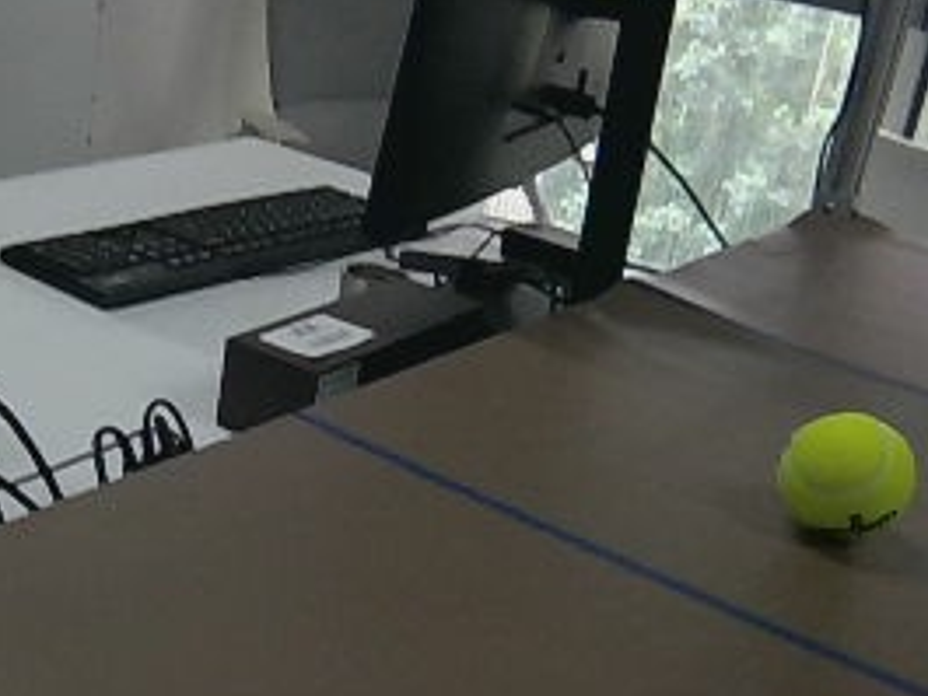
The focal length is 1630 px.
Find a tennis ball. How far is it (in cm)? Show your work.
Location: (845, 477)
Opposite edges: (779, 475), (915, 475)
Span in the image = 915 - 779 = 136 px
Physical span: about 7.2 cm
Distance from the camera = focal length * physical span / span in the image = 1630 * 7.2 / 136 = 86.3 cm
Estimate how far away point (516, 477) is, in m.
0.949
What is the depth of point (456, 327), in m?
1.306
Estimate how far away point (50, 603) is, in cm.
75.9
